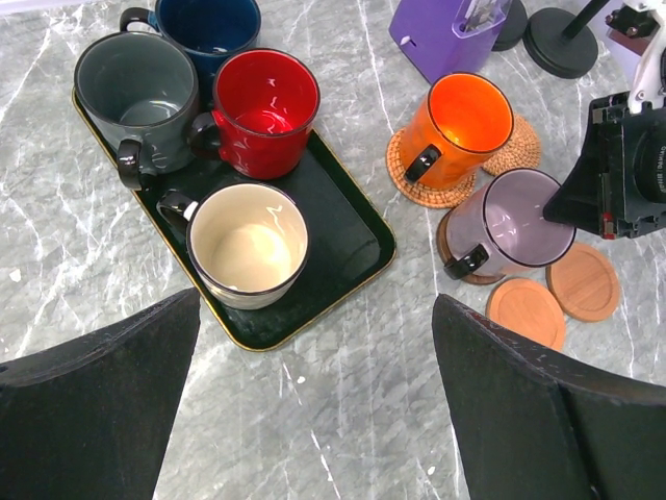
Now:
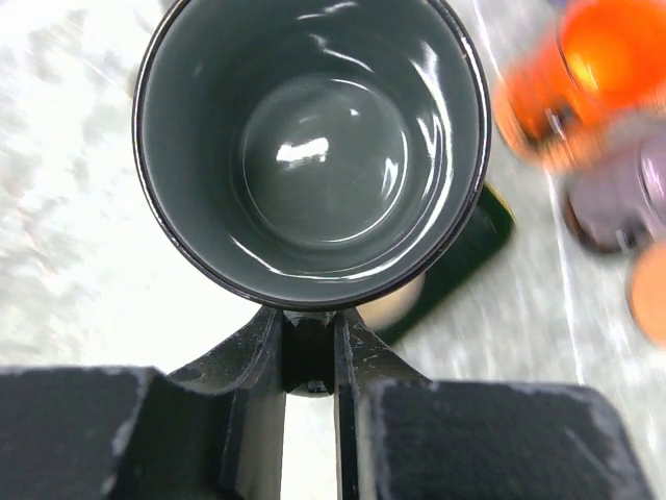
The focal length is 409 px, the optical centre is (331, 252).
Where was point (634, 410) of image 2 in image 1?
hidden
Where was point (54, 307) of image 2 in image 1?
out of view
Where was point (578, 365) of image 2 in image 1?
hidden
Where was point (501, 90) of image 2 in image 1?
[394, 146]
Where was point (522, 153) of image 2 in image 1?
[408, 196]
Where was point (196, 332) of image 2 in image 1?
[95, 314]
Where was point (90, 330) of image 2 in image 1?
out of view
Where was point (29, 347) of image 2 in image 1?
out of view
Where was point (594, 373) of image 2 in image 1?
hidden
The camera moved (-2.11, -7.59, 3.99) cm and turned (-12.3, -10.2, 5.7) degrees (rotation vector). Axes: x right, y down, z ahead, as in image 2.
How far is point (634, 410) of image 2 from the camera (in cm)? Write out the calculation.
Match in image 1: hidden, so can't triangulate
Depth by eye ≈ 34.0 cm
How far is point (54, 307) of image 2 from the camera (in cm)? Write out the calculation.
Match in image 1: out of view, so can't triangulate
Depth by eye ≈ 34.2 cm
